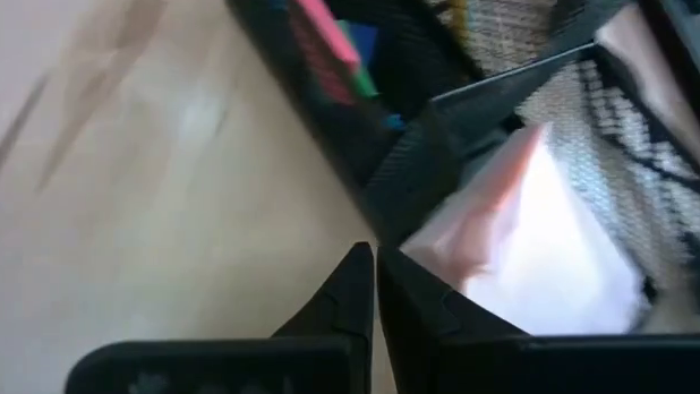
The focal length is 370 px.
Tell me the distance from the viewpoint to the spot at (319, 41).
11.8 cm

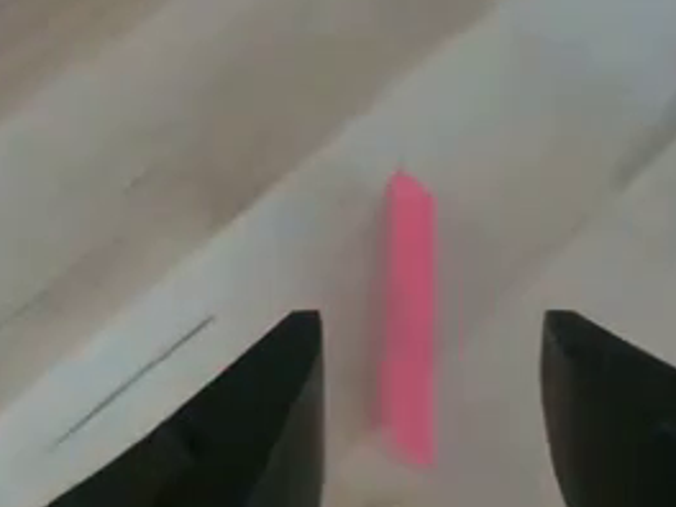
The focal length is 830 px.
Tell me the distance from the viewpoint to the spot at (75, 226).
15.7 cm

